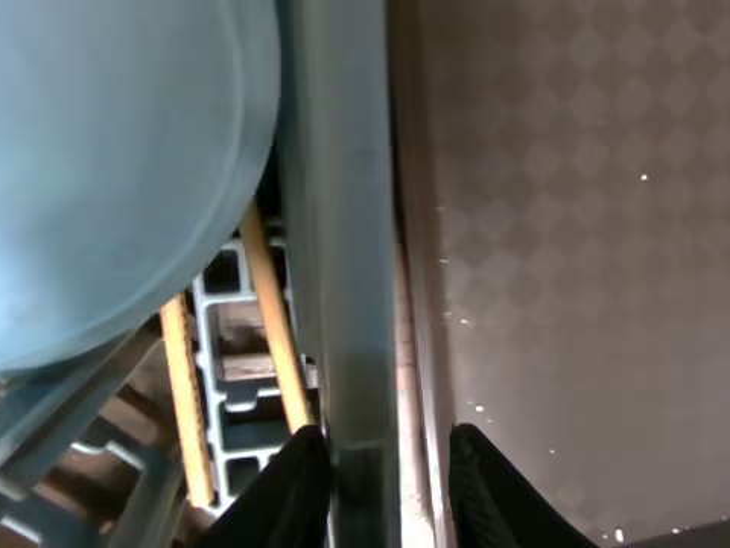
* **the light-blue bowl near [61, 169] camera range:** 0.069 meters
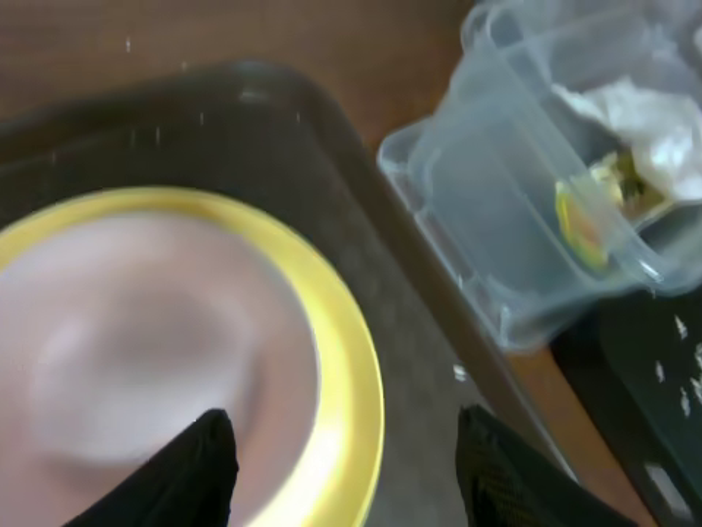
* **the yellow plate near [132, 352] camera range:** 0.203 meters
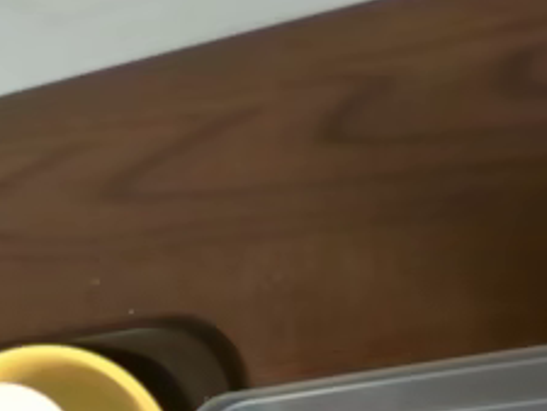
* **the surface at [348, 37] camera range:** 0.491 meters
